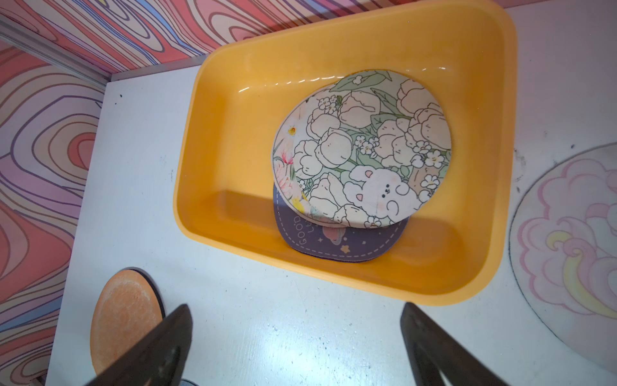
finger-to-dark purple coaster at (333, 243) gap:
0.16 meters
planar gripper move to the yellow storage box at (234, 100):
0.12 meters left; 0.06 meters up
EE-frame delta to the floral bunny coaster at (364, 147):
0.07 meters right; 0.02 meters up; 0.19 meters forward
